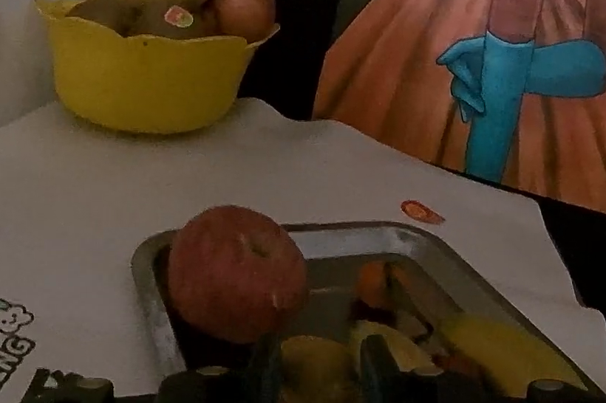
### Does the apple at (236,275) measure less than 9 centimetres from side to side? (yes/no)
Yes.

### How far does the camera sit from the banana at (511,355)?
Approx. 25.5 centimetres.

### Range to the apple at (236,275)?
Approx. 24.0 centimetres.

